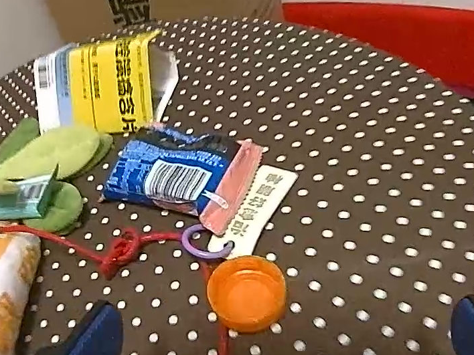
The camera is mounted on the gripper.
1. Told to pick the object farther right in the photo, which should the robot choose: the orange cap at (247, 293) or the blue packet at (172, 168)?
the orange cap
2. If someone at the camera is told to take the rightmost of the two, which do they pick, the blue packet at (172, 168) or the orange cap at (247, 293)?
the orange cap
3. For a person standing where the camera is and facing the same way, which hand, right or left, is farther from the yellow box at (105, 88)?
right
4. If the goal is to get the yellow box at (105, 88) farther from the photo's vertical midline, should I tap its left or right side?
right
